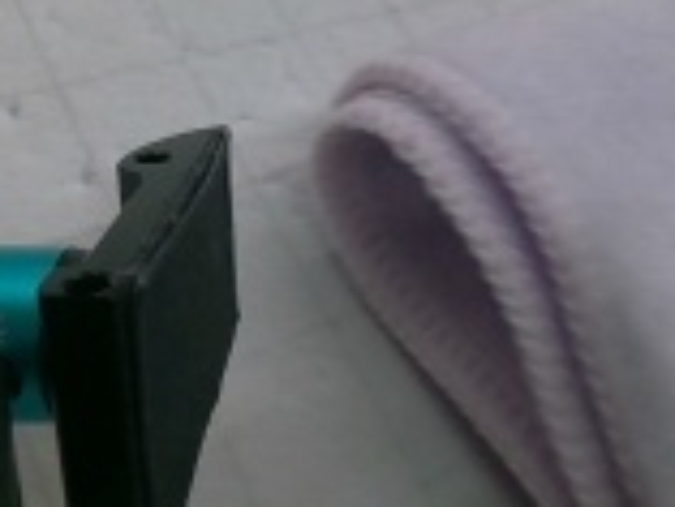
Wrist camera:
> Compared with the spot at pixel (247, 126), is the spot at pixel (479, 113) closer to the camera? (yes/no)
yes
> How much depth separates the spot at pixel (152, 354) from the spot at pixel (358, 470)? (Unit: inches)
1.7 inches
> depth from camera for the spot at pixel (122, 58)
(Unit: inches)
5.4 inches
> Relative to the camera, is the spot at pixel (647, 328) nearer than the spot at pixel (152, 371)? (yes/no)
no
